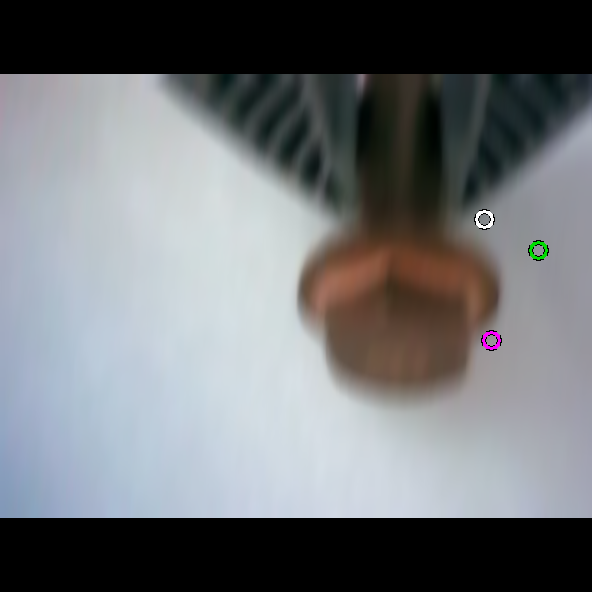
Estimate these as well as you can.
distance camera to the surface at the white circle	11.3 cm
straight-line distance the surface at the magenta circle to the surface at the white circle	4.2 cm
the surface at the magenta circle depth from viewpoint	13.4 cm
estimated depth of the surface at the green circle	11.9 cm
